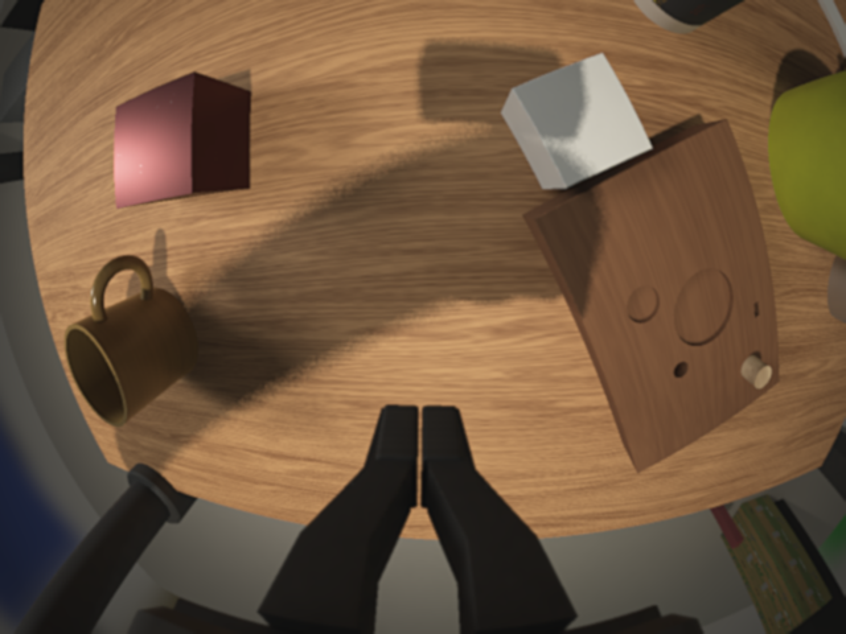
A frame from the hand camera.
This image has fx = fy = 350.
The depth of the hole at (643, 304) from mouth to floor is 0.3 cm.
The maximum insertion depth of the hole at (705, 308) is 0.4 cm.
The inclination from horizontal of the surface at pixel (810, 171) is 84°.
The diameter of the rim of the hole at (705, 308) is 4.4 cm.
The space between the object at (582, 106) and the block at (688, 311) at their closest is 0.5 cm.
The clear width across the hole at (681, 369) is 1.0 cm.
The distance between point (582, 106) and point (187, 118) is 17.6 cm.
